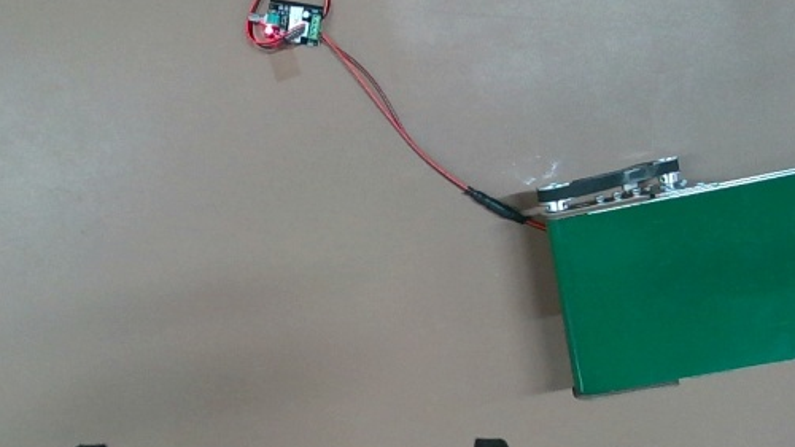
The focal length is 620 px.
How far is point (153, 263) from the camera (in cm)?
59.2
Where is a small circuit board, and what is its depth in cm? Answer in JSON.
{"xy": [294, 18], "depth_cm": 54.3}
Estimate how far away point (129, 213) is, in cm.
58.8
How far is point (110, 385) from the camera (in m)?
0.611
